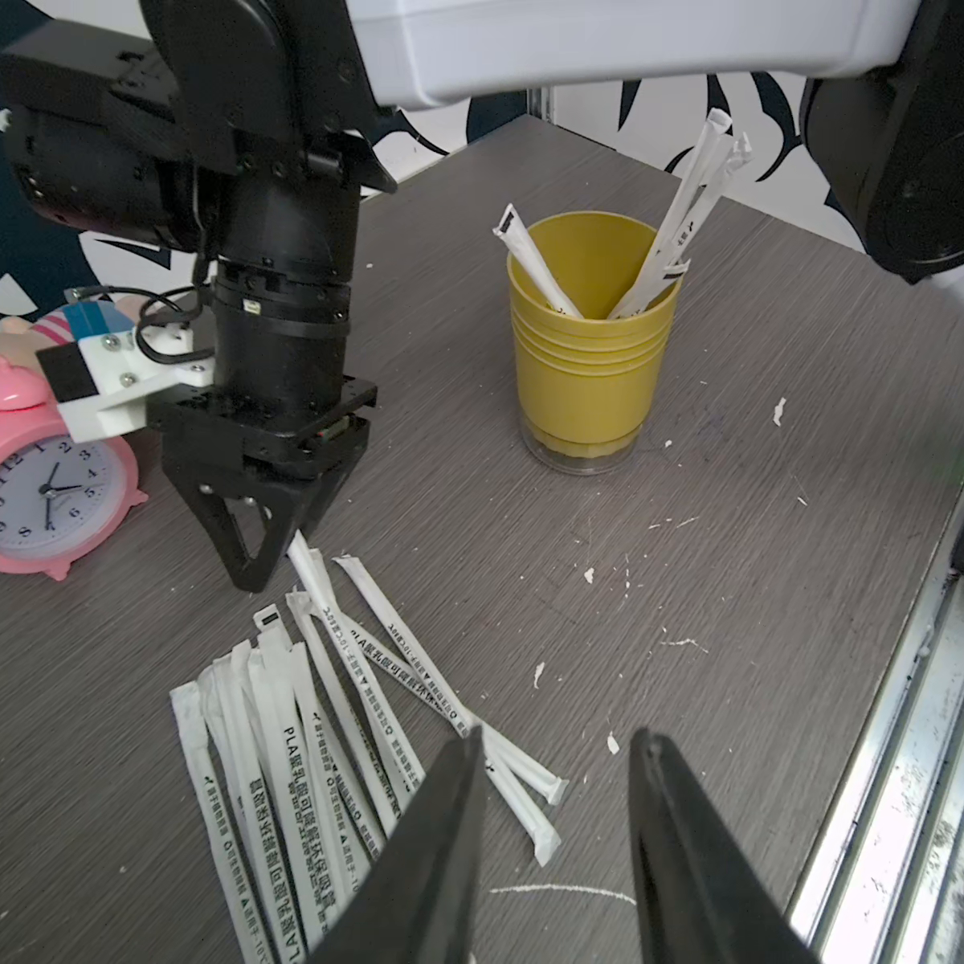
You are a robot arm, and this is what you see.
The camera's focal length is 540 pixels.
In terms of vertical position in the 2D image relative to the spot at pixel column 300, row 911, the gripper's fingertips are further up.
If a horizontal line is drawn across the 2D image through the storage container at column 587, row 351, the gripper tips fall below it.
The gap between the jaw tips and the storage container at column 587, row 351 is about 27 centimetres.
